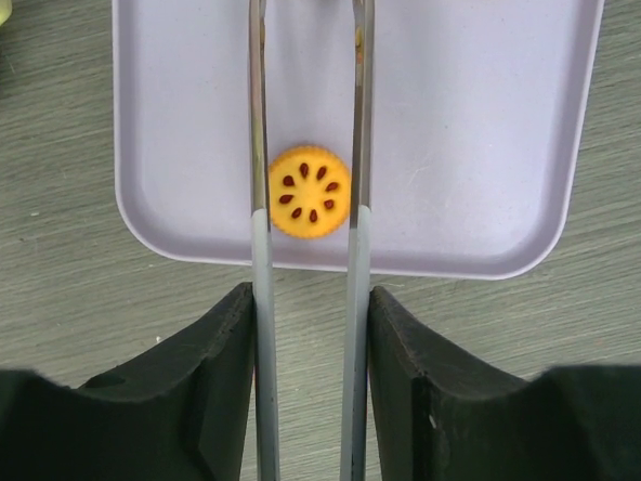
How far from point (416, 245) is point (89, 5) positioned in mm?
198

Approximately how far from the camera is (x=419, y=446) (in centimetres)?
7.4

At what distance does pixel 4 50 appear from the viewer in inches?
8.80

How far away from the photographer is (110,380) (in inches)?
2.92

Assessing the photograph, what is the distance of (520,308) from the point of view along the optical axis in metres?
0.255

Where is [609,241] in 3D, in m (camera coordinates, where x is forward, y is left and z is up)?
(0.248, -0.154, 0.000)

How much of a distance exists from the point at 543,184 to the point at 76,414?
0.792 ft

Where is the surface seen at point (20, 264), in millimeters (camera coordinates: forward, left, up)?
(246, 159, -13)

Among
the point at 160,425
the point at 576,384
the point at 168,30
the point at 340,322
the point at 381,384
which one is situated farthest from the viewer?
the point at 340,322

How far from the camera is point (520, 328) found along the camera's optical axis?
0.257 m

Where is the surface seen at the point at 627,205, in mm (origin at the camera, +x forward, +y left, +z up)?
(244, -161, 18)

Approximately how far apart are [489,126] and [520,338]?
0.117 m

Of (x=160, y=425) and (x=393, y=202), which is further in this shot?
(x=393, y=202)

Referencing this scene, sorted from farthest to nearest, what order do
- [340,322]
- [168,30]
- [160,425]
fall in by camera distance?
1. [340,322]
2. [168,30]
3. [160,425]

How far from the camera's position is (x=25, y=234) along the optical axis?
242 mm

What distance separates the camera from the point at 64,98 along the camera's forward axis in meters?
0.229

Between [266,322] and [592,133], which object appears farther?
[592,133]

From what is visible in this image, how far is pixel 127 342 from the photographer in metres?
0.256

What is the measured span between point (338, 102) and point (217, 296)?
11.9cm

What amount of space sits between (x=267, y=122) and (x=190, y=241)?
72 mm

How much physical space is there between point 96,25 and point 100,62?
0.017 meters

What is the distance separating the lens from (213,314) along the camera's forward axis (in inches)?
4.50

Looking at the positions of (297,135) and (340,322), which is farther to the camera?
(340,322)
